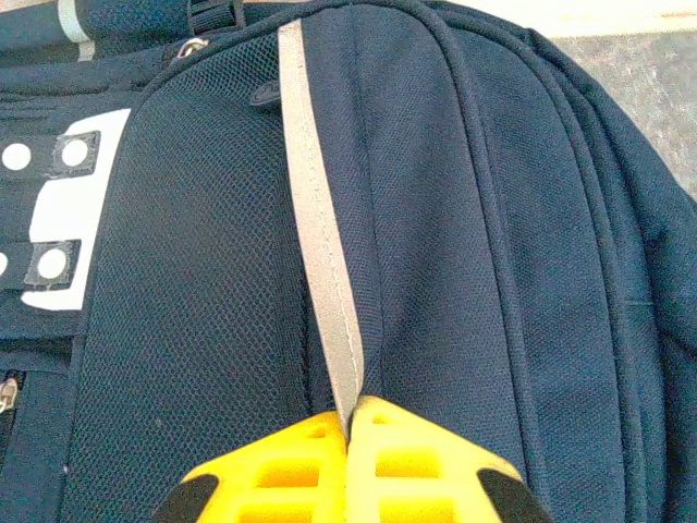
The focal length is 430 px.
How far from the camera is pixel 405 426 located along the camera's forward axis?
0.254 ft

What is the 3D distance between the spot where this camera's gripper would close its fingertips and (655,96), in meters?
0.529

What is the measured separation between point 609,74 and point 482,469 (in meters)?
0.511

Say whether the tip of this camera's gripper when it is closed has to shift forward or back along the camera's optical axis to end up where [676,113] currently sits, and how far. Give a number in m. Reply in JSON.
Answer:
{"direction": "forward", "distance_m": 0.357}

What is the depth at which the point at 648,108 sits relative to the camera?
0.444 meters

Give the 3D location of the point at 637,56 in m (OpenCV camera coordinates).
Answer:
(0.317, -0.222, 0.457)

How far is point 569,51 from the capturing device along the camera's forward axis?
0.439 metres

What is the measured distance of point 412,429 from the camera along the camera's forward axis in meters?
0.076

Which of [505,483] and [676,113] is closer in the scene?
[505,483]

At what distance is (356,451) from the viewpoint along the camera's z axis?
0.069 m

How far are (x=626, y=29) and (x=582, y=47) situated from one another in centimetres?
6.9

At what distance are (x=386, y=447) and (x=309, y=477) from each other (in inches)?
0.54

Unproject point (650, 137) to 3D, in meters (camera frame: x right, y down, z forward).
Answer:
(0.316, -0.128, 0.436)

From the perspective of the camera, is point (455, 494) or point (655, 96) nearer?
point (455, 494)

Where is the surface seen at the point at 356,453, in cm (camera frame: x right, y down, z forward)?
(0.2, 3.0, 6.8)

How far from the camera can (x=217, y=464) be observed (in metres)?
0.066

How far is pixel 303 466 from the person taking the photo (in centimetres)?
7.1

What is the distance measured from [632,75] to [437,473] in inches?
20.95

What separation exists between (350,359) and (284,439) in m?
0.022

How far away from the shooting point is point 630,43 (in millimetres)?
459

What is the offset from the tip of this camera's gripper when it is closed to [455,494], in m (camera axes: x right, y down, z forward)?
(0.014, -0.003, -0.036)

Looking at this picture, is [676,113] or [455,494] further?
[676,113]

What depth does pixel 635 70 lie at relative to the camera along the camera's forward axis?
452 mm
